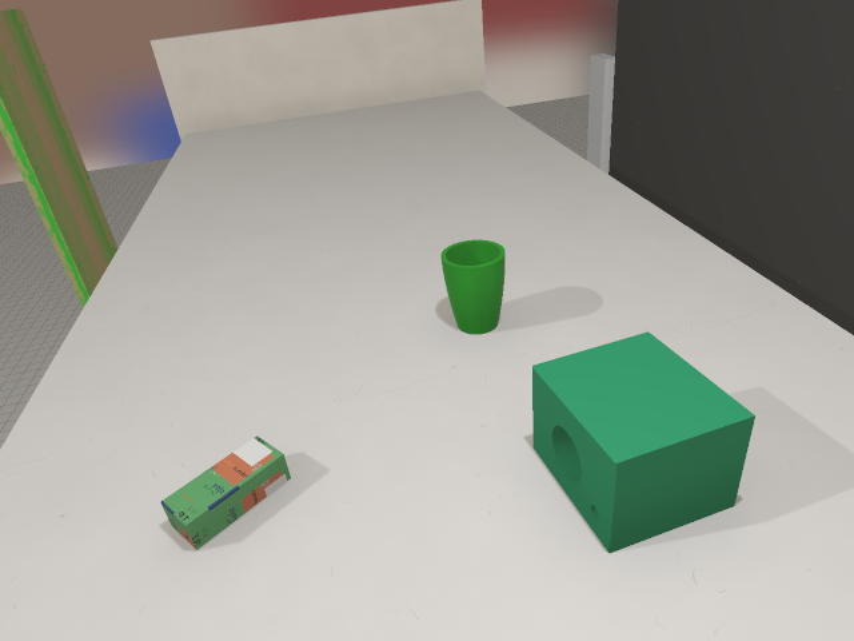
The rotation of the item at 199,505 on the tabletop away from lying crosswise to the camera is 49°.
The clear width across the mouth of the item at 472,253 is 3.8 cm.
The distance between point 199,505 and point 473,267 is 21.9 cm.
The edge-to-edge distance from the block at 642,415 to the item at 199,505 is 13.6 cm.
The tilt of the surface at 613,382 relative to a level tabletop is 0°.
